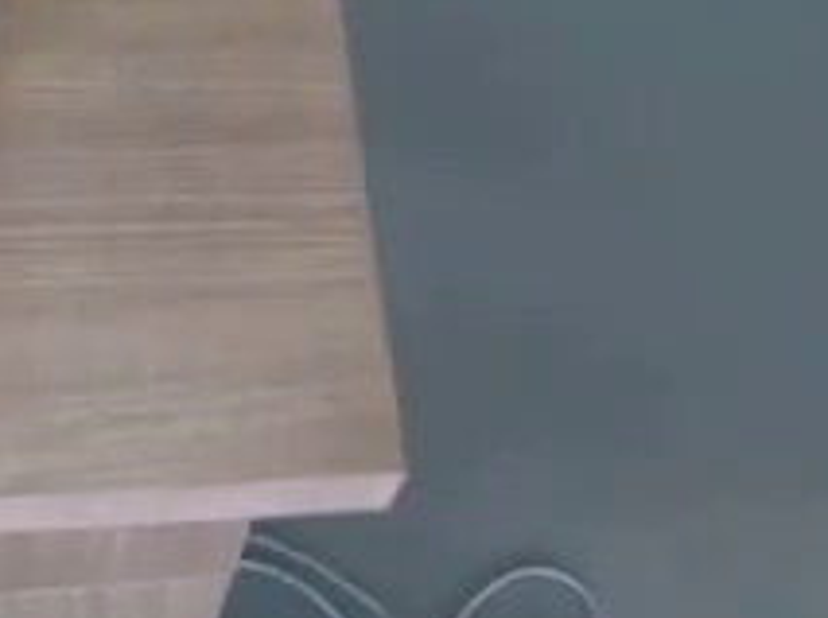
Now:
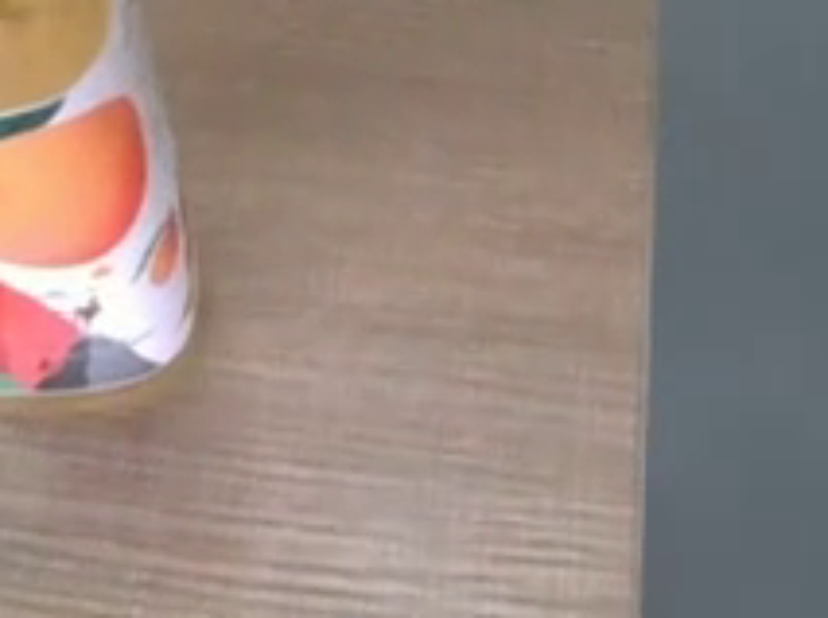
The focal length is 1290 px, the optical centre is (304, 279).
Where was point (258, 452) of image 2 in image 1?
[59, 144]
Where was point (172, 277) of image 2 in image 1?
out of view
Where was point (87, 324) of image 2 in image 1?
out of view
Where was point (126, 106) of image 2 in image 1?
out of view
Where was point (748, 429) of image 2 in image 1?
[394, 253]
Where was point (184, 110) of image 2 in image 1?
out of view
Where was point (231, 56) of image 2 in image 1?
out of view
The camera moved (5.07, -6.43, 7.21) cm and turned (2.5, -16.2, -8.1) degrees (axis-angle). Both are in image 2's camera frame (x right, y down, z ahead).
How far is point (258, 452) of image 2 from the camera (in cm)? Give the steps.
Match in image 1: (59, 144)
Lens distortion: small
Without the rotation = (59, 144) rotated by (-2.5, 16.2, 8.1) degrees = (443, 195)
Parallax in y = 195 − 452 = -257 px
Pixels from centre = 195 − 279 = -84 px
Depth = (focal length × move down − pixels from centre × move ahead) / parallax = (1290 × (-6.43) − (-84) × 7.21) / (-257) = (-8294.7 − (-605.64)) / (-257) = -7689.06 / (-257) = 29.9 cm
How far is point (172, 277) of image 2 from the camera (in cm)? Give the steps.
Match in image 1: out of view, so can't triangulate
Depth by eye ≈ 27.6 cm
